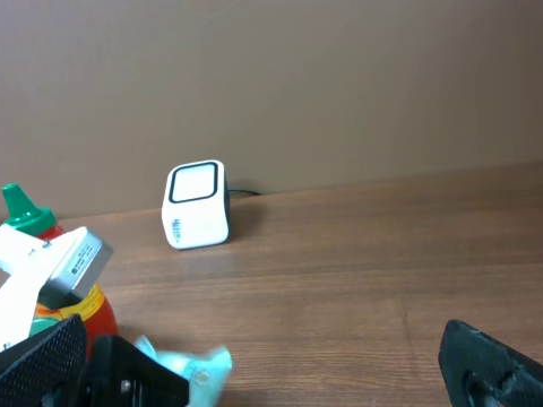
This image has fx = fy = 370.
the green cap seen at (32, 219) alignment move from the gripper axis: left 194 millimeters / down 68 millimeters
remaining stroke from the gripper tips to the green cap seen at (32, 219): 197 millimeters
